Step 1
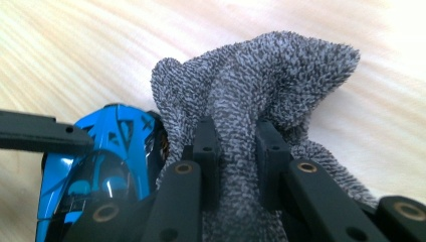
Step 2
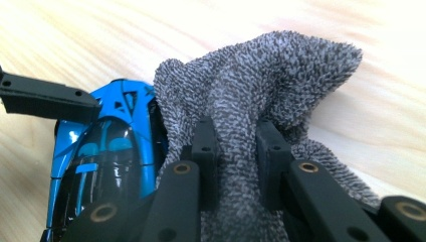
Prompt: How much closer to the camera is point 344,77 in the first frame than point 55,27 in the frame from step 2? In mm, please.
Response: 115

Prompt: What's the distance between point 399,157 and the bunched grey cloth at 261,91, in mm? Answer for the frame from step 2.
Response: 86

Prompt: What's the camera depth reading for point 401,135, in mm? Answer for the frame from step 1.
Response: 117

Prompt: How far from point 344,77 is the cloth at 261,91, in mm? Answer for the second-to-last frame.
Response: 35

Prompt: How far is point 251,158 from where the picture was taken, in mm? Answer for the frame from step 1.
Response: 76

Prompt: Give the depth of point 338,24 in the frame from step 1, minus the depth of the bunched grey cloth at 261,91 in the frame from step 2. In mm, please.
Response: 55

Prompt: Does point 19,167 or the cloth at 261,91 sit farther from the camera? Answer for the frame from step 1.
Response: point 19,167

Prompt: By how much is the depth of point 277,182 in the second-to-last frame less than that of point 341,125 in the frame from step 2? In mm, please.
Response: 55

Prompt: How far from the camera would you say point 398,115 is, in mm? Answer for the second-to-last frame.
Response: 120

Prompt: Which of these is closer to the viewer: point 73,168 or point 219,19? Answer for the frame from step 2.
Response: point 73,168

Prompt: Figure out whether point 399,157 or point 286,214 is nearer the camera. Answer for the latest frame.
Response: point 286,214

